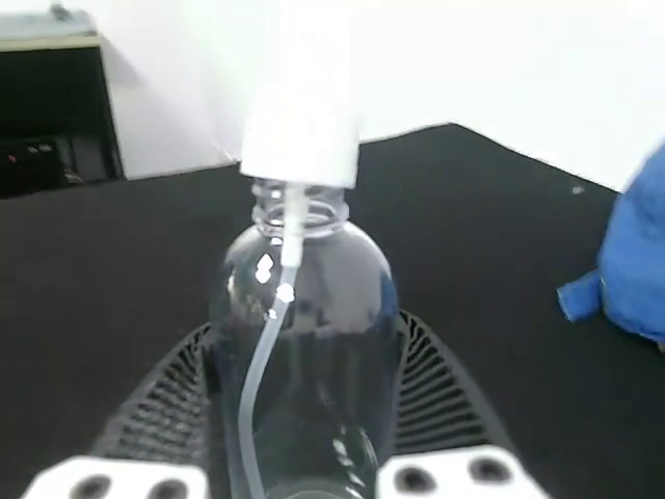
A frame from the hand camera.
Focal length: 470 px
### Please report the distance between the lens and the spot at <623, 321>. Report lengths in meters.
0.233 meters

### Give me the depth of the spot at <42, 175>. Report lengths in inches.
55.8 inches

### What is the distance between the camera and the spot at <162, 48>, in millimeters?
1421 millimeters

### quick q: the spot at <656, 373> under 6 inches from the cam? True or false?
False

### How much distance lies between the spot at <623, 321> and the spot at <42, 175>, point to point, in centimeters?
156.8 centimeters

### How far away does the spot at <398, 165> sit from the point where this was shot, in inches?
16.4 inches

